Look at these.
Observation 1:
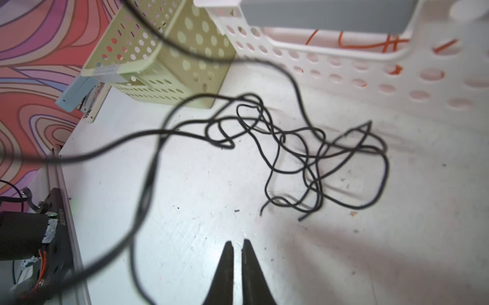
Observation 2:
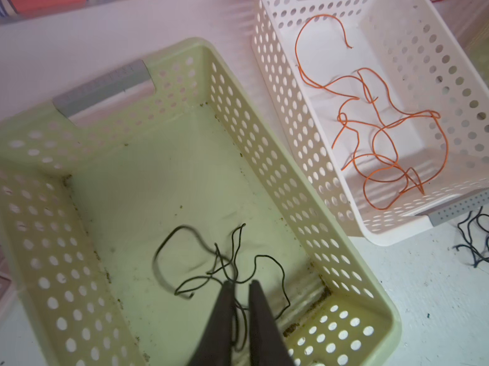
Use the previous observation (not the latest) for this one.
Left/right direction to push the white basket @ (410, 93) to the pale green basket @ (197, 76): left.
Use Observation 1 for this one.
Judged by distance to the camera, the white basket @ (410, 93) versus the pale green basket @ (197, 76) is closer.
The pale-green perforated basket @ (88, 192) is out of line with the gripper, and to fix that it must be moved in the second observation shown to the right.
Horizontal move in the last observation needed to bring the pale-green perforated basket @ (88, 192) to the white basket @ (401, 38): right.
